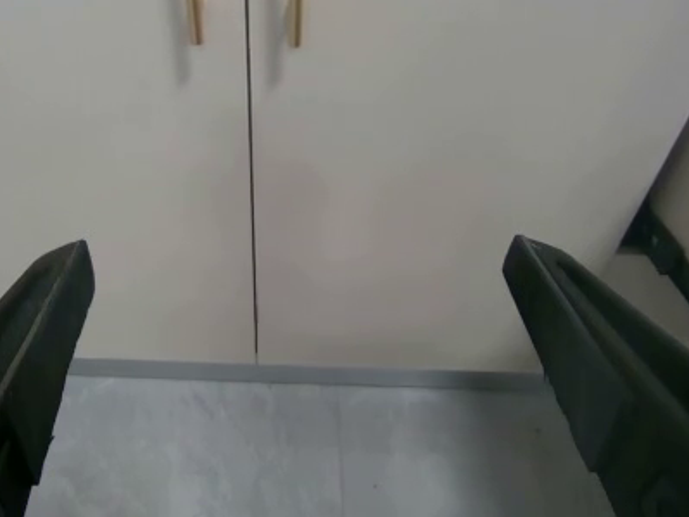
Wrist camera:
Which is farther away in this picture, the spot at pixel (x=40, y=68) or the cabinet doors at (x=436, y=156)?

the cabinet doors at (x=436, y=156)

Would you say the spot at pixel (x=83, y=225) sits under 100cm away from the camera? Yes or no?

yes

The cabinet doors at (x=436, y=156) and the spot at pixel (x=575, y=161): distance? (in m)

0.142m

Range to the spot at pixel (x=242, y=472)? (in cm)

80.5cm

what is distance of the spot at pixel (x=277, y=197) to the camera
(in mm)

619mm

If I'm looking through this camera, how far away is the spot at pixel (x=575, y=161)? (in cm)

61.4cm

